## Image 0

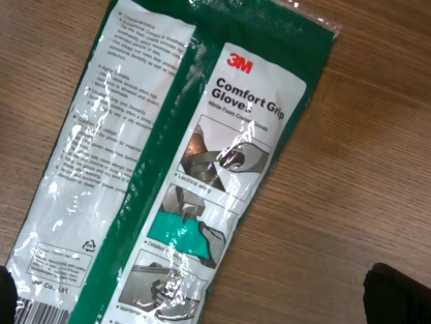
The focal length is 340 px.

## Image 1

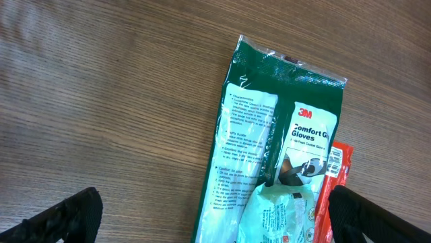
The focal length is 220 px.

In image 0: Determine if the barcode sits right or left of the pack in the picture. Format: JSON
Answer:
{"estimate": "left"}
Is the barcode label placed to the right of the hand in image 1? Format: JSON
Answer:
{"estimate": true}
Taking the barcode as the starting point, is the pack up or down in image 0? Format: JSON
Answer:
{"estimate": "up"}
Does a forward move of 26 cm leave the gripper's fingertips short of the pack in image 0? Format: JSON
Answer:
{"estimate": false}
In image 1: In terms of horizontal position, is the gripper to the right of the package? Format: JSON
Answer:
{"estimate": false}
